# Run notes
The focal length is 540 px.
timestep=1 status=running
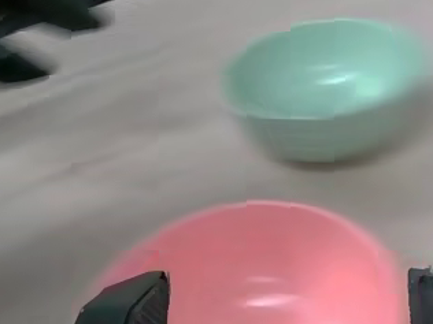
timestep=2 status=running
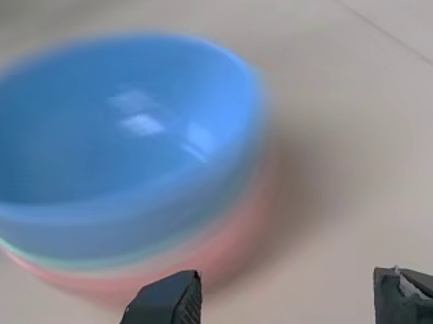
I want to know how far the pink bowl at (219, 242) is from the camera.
about 23.0 cm
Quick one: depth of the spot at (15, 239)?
about 21.0 cm
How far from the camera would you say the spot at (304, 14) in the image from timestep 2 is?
about 42.9 cm
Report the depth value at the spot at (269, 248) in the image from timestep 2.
about 26.4 cm
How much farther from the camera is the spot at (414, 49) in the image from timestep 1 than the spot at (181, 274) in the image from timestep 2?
27.7 cm
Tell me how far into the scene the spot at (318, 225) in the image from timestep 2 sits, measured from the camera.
about 27.2 cm
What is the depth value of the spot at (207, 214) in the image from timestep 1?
about 25.6 cm
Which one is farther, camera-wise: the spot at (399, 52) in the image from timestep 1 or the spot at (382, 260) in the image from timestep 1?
the spot at (399, 52) in the image from timestep 1
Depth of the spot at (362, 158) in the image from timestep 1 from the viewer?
about 35.4 cm
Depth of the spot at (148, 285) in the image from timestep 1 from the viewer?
about 8.9 cm
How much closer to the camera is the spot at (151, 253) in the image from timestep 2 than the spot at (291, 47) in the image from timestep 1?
19.6 cm
